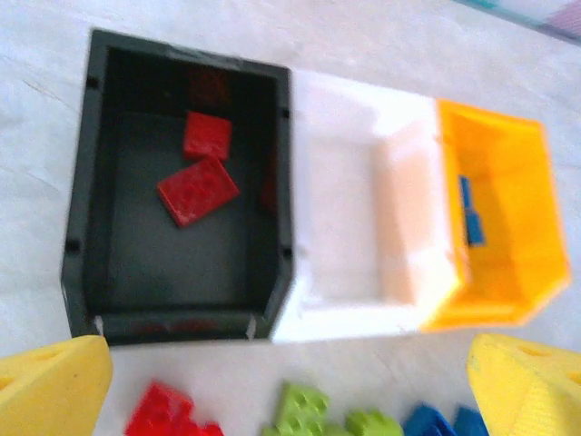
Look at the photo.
- To push the black bin at pixel (146,279) off the farther of the photo's left and right edges, which side of it do I poke, right or left?
- Left.
- Placing a thin print of this photo face up on a lightbox and looking down, which side would the blue lego at pixel (427,421) appear on: right or left?
- Right.
